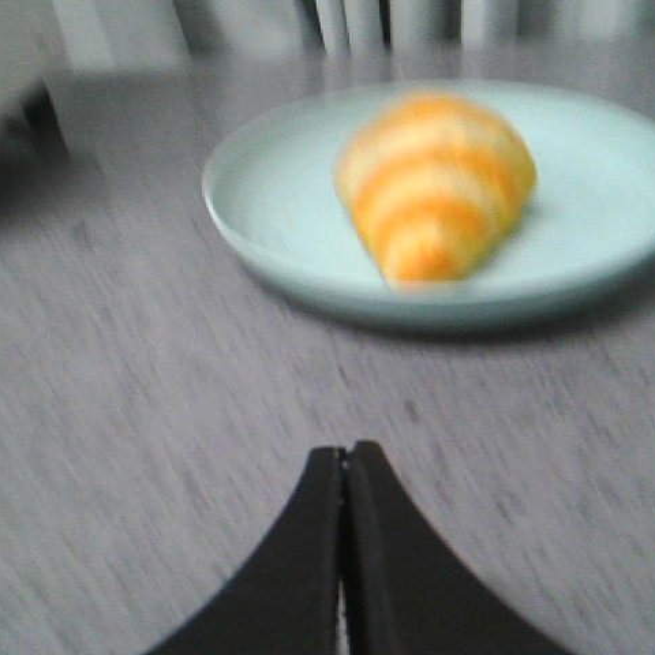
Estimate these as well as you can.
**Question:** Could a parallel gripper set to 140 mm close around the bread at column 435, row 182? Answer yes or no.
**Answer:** yes

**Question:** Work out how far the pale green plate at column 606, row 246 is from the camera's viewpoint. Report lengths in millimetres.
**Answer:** 270 mm

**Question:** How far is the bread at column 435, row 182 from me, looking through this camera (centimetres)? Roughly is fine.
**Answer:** 25 cm

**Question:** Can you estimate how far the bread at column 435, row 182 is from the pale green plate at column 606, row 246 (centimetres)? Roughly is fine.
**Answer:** 8 cm

